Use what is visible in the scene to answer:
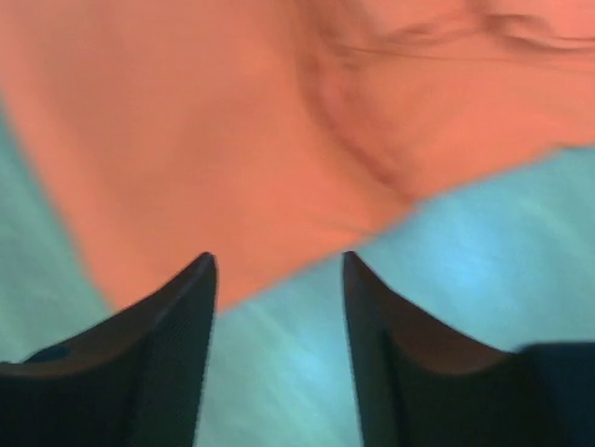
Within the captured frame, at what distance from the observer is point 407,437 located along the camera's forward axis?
6.9cm

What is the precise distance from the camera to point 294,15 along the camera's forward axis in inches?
9.58

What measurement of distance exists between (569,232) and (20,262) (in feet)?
1.051

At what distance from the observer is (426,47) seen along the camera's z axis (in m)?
0.228

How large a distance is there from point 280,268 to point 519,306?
132 mm

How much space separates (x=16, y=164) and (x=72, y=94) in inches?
2.30

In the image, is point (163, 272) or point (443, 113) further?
point (163, 272)

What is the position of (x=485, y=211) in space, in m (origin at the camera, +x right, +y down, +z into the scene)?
(0.099, -0.007, 0.256)

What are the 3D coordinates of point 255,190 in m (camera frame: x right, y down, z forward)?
(-0.024, -0.019, 0.271)

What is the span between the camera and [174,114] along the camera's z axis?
266 mm

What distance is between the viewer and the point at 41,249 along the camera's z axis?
0.298 metres

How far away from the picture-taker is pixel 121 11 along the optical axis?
256 mm

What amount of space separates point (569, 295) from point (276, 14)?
0.705 ft

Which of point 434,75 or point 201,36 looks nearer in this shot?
point 434,75

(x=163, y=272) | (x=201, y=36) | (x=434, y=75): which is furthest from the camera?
(x=163, y=272)

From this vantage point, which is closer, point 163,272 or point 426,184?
point 426,184

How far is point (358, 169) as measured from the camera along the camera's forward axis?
26.0 cm

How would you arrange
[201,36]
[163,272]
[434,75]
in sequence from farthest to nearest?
[163,272]
[201,36]
[434,75]

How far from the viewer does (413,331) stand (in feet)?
0.288

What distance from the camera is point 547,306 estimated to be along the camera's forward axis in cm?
26.2

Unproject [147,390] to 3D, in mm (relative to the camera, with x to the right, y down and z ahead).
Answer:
(-26, 28, 84)

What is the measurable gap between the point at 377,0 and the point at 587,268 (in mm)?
175

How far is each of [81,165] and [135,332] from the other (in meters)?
0.222
